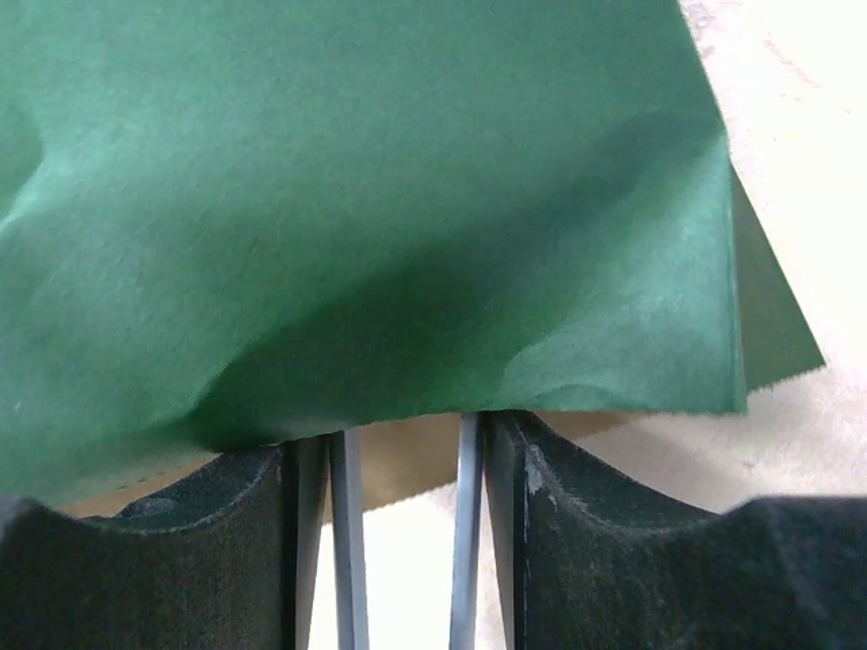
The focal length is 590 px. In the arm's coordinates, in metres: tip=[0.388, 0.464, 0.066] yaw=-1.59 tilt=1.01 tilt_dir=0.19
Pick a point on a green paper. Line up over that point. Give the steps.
Green paper: at (224, 224)
Where the gripper would land: (452, 391)
Gap right in the picture ≈ -0.010 m
Gap up in the picture ≈ 0.029 m
Picture right, in the arm's axes = (cos(yaw), sin(yaw)) = (cos(-1.59), sin(-1.59)) = (-0.019, -1.000)
Picture up, in the arm's axes = (-sin(yaw), cos(yaw)) = (1.000, -0.019)
Move = gap right × picture right + gap up × picture up = -0.010 × (-0.019, -1.000) + 0.029 × (1.000, -0.019) = (0.029, 0.009) m
New position = tip + move = (0.388, 0.464) + (0.029, 0.009) = (0.417, 0.473) m
Length of the move = √(0.029² + 0.009²) = 0.030 m
Lined up already (within 0.02 m)? 0.030 ≥ 0.02, so no
